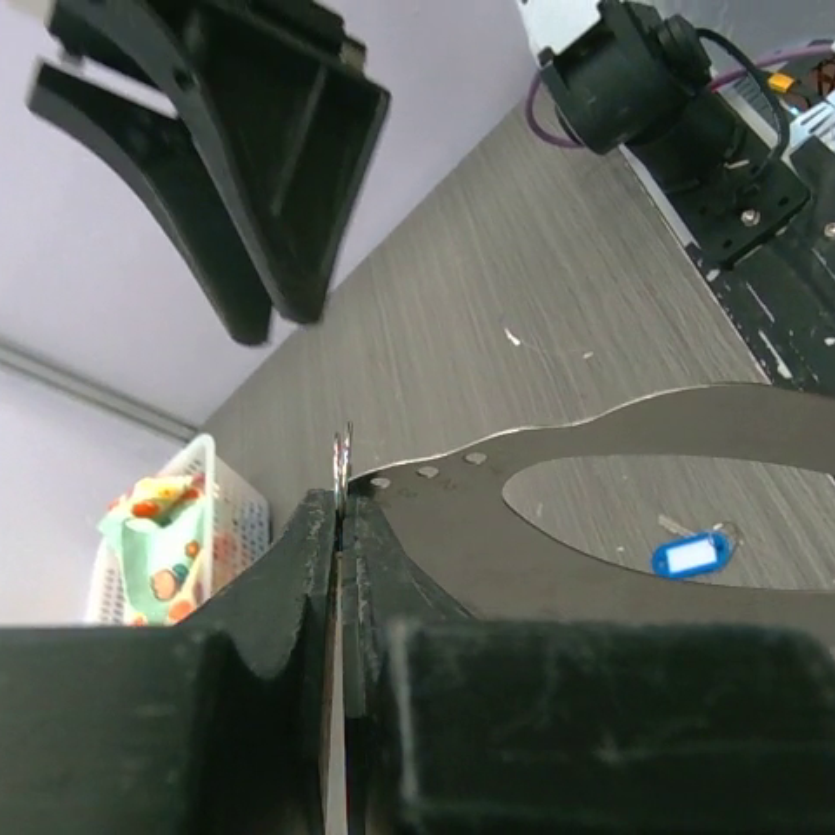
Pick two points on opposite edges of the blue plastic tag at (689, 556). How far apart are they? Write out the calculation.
Real size ~ 4.6 cm
Edges: (654, 565), (731, 546)
Size in the image = sqrt((731 - 654)**2 + (565 - 546)**2) = 79 px
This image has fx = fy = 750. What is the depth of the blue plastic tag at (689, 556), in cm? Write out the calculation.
Distance from the camera = focal length * real size / size in the image = 750 * 4.6 / 79 = 43.7 cm
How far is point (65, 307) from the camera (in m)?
0.97
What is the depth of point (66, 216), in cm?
87.5
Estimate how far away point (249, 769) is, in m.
0.05
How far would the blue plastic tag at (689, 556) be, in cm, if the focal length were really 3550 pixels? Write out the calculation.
Distance from the camera = focal length * real size / size in the image = 3550 * 4.6 / 79 = 206.7 cm
